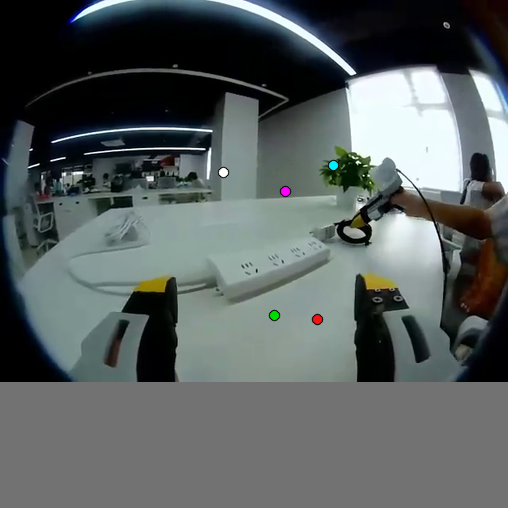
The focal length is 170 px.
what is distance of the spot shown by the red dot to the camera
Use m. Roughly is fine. 0.14 m or so.
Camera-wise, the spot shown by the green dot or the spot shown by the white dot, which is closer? It's the spot shown by the green dot.
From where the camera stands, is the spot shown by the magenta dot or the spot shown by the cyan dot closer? Closer: the spot shown by the cyan dot
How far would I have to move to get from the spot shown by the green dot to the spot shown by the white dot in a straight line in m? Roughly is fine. My estimate is 2.66 m.
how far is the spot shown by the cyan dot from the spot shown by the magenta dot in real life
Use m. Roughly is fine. Approximately 2.36 m.
